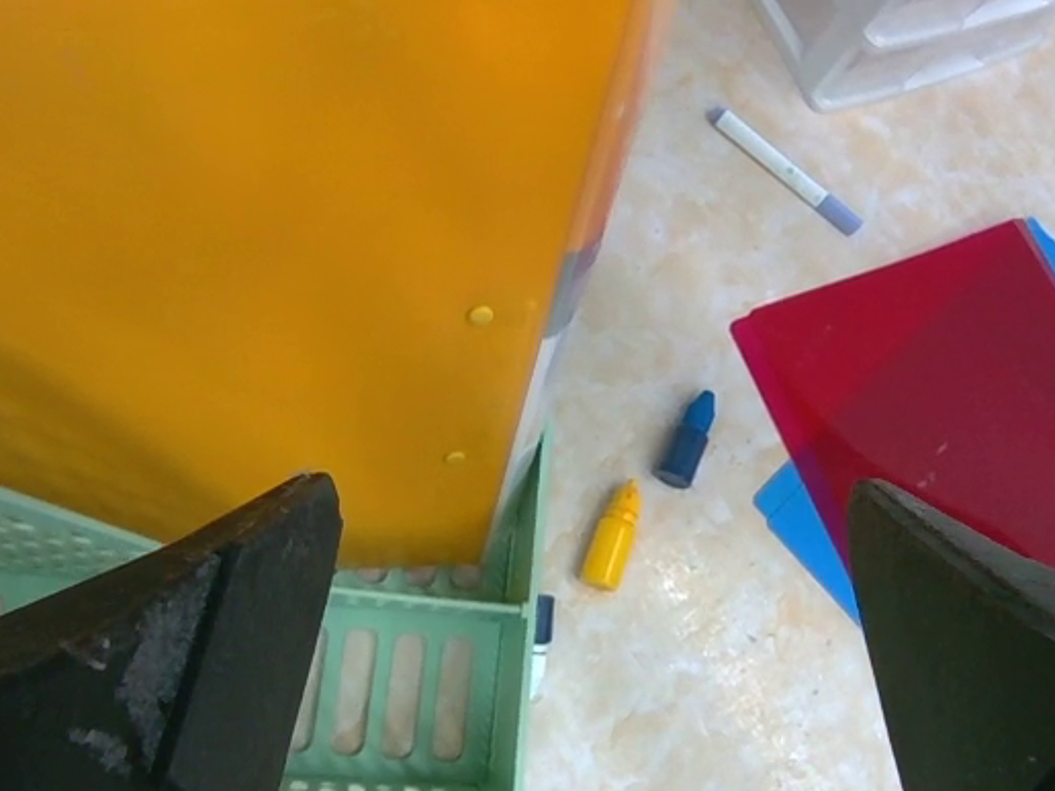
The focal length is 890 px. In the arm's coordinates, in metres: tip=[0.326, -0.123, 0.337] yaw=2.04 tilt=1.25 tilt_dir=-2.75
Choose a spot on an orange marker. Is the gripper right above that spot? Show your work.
Orange marker: pixel (616, 532)
Going straight down, the gripper lands at: (436, 654)
Offset right in the image ≈ 0.089 m
Offset up in the image ≈ 0.063 m
Image right, in the arm's axes = (cos(yaw), sin(yaw)) = (cos(2.04), sin(2.04)) = (-0.452, 0.892)
Image up, in the arm's axes = (-sin(yaw), cos(yaw)) = (-0.892, -0.452)
Move = offset right × image right + offset up × image up = 0.089 × (-0.452, 0.892) + 0.063 × (-0.892, -0.452) = (-0.096, 0.051) m
Target = tip + move = (0.326, -0.123) + (-0.096, 0.051) = (0.230, -0.072) m
Distance to move = √((-0.096)² + 0.051²) = 0.109 m
Lined up (within 0.02 m)? 0.109 ≥ 0.02, so no
